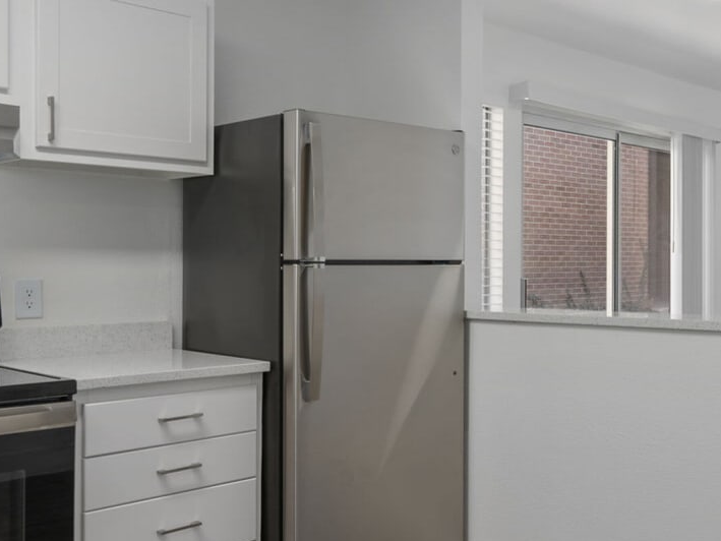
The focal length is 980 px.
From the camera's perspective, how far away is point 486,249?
455 cm

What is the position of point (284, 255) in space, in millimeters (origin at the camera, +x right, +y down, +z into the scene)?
(-200, -43, 2924)

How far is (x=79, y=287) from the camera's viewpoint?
10.5ft

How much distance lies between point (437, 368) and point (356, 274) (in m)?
0.46

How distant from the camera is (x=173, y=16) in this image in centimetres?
304

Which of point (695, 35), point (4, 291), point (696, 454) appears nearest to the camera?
point (696, 454)

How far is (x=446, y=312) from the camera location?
323cm

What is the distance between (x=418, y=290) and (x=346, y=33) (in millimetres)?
1214

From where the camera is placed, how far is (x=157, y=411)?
278cm

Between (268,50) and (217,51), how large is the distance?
222 mm

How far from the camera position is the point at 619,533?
110 inches

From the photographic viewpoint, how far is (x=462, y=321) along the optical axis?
10.8ft

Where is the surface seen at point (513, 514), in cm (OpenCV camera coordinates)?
(50, 79, 316)

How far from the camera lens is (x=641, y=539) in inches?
108

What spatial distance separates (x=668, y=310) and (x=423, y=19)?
2.95m

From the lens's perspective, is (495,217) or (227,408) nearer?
(227,408)

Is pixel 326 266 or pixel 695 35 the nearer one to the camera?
pixel 326 266

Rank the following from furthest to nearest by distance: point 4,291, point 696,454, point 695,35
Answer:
point 695,35 > point 4,291 > point 696,454

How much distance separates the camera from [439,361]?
322cm

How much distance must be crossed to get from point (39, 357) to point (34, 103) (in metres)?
0.77

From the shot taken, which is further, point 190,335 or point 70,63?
point 190,335

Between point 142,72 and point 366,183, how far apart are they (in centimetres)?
69

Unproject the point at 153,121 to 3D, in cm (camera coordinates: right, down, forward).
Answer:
(-57, -43, 301)
